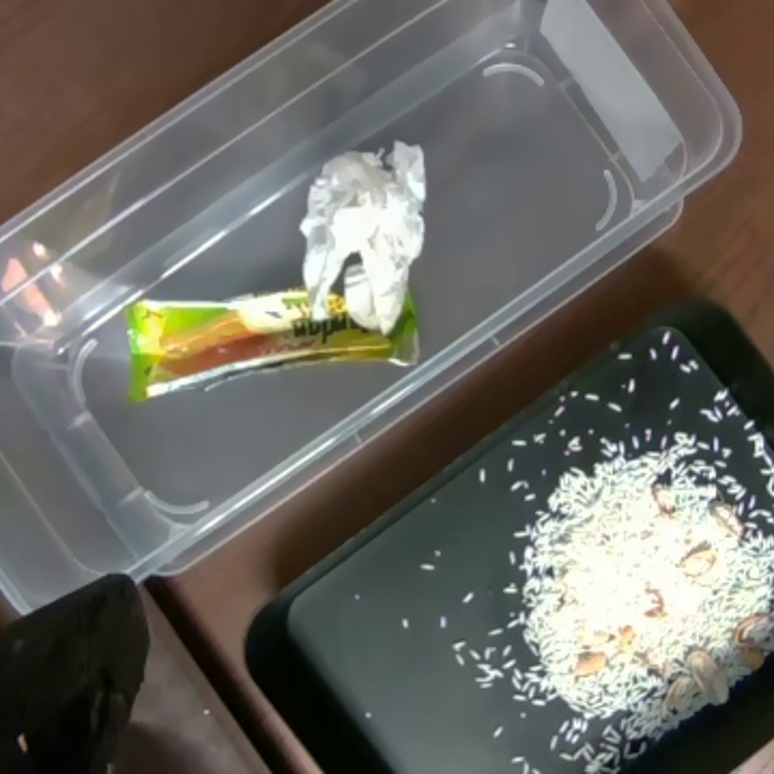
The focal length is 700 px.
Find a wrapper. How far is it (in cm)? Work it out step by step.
Position in the image: (274, 340)
Opposite edges: (132, 352), (415, 328)
Apparent span = sqrt((415 - 132)^2 + (352 - 328)^2) = 284 px
True span ≈ 13.1 cm
Depth = focal length * true span / apparent span = 700 * 13.1 / 284 = 32.3 cm
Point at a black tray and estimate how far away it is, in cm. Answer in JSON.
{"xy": [381, 648], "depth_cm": 34.7}
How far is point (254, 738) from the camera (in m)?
0.343
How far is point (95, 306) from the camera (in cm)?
33.4
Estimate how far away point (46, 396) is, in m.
0.336
